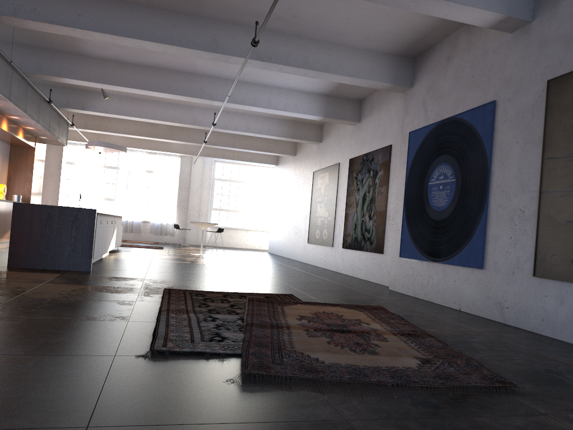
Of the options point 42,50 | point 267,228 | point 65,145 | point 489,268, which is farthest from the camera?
point 267,228

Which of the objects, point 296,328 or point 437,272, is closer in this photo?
point 296,328

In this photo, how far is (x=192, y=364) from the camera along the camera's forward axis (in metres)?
2.98

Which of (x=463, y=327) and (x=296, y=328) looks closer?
(x=296, y=328)

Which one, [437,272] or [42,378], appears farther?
[437,272]

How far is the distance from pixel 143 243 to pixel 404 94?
43.7 ft

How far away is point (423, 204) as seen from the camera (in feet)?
25.2

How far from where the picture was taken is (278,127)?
13734mm

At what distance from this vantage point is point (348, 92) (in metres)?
10.7

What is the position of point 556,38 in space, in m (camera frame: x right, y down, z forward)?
(2.65, -2.00, 5.28)

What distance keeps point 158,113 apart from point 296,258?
5.98 metres

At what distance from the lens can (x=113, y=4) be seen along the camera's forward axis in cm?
713

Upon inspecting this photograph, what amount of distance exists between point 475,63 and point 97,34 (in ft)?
17.6

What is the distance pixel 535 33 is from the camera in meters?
5.60

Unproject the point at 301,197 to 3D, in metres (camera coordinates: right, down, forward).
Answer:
(-0.20, -0.90, 15.70)

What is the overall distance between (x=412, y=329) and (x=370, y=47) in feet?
17.2

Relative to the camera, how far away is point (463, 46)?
276 inches

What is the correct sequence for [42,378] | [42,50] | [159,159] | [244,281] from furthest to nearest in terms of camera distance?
[159,159]
[42,50]
[244,281]
[42,378]

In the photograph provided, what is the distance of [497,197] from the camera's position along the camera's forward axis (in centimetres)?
600

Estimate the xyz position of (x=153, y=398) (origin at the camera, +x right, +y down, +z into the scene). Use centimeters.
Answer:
(-73, 82, 235)

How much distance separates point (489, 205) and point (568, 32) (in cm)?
207

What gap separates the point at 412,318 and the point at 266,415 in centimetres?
354

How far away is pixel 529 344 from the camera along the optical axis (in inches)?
179
